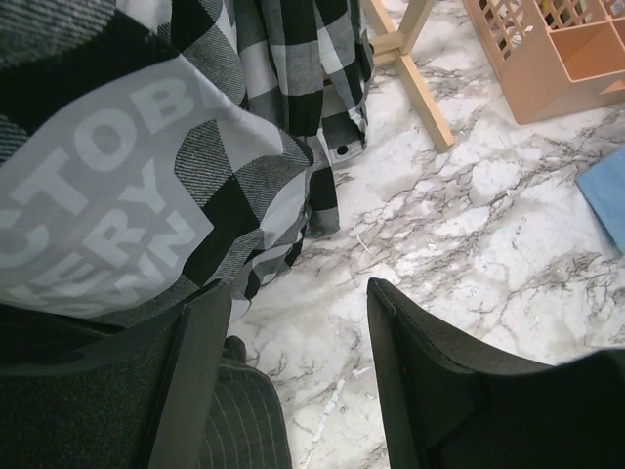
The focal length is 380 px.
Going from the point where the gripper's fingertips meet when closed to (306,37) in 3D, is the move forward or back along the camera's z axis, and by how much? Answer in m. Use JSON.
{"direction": "forward", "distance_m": 0.157}

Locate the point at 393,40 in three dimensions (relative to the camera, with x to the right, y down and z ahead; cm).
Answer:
(8.8, -22.8, 43.6)

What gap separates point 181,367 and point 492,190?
0.444 m

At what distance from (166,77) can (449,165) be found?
1.386 ft

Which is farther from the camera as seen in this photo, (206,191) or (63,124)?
(206,191)

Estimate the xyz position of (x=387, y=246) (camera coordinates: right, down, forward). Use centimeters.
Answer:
(7.8, 0.8, 42.2)

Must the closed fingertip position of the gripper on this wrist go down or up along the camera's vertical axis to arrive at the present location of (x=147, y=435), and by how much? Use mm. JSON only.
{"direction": "down", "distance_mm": 20}

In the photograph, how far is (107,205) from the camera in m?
0.093

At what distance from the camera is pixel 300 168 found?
0.560 ft

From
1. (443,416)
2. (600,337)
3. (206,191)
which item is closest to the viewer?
(443,416)

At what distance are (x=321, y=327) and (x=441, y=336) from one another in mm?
315

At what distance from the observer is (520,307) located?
16.66 inches

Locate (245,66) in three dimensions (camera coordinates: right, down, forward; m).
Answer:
(-0.060, -0.147, 0.325)

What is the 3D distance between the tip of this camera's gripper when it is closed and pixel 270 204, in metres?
0.042

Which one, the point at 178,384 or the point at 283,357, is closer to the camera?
the point at 178,384

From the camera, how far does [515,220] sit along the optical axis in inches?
17.63

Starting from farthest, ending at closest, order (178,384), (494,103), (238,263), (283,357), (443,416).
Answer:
1. (494,103)
2. (283,357)
3. (238,263)
4. (178,384)
5. (443,416)

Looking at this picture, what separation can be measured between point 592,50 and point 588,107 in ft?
0.247

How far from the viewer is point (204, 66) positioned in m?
0.191

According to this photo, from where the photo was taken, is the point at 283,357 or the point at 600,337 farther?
the point at 600,337

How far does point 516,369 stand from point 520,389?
0.064ft

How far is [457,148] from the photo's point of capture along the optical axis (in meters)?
0.462

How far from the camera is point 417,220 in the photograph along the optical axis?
1.423ft

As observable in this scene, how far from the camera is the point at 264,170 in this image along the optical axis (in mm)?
148

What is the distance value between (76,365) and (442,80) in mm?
515

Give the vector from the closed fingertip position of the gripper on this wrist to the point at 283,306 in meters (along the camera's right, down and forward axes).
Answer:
(-0.026, 0.050, 0.245)

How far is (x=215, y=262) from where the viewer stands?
0.154 metres
